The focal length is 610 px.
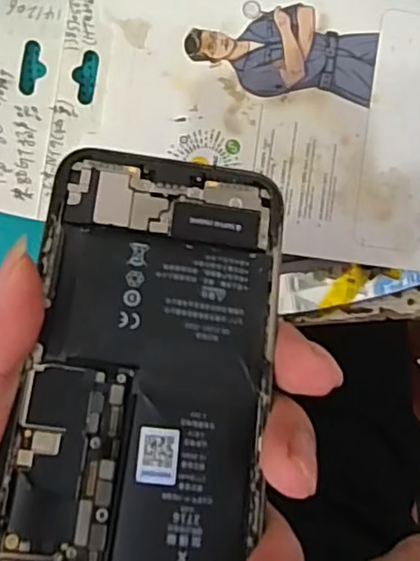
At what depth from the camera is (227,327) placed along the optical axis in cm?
17.6

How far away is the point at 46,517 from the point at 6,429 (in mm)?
24

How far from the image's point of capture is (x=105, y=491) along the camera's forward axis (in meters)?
0.168

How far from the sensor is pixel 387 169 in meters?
0.263

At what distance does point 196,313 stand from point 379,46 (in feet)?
0.511

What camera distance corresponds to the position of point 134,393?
172 millimetres

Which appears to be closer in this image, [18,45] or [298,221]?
[18,45]

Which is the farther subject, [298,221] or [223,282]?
[298,221]

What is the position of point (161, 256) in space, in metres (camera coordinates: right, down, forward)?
(-0.014, -0.007, 0.177)

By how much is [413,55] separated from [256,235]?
0.132 meters

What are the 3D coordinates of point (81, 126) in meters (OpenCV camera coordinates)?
(-0.052, -0.062, 0.238)

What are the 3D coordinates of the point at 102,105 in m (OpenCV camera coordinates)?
(-0.044, -0.071, 0.238)

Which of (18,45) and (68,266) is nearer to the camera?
(68,266)

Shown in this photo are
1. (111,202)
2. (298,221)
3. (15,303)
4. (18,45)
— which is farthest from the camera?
(298,221)

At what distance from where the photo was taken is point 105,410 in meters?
0.173

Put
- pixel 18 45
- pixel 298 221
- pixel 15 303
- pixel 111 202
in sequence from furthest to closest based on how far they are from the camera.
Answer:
pixel 298 221 → pixel 18 45 → pixel 111 202 → pixel 15 303

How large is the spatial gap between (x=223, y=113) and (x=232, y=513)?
0.150 meters

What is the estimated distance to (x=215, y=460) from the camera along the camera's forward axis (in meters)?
0.172

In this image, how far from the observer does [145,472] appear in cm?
16.8

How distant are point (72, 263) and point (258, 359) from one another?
0.059 meters

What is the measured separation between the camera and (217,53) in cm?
24.4

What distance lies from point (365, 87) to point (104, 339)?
0.163 m

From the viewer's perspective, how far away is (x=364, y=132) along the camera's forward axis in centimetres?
26.0
